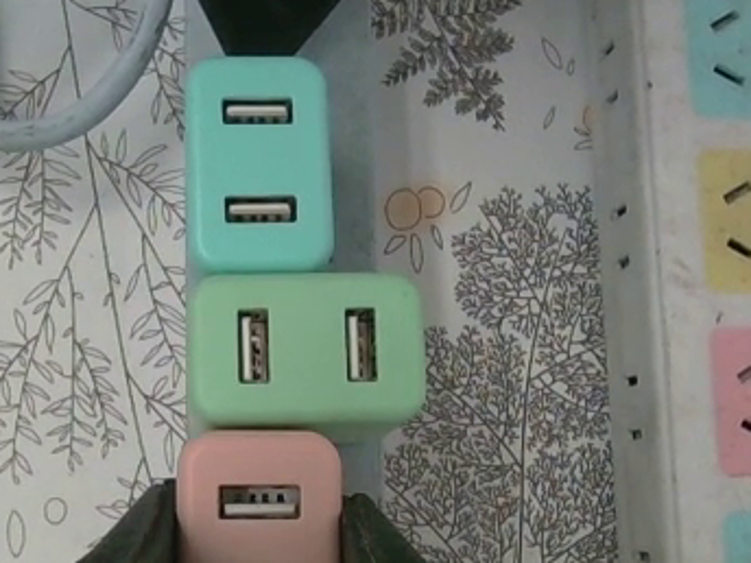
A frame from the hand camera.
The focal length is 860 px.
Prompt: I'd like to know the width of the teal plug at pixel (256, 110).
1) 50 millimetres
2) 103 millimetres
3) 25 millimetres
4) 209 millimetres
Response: 3

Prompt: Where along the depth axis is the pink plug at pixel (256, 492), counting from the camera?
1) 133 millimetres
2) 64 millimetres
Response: 1

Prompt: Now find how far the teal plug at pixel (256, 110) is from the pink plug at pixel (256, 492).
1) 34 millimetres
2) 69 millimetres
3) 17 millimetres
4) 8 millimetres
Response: 2

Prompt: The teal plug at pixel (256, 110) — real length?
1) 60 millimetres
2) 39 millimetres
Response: 2

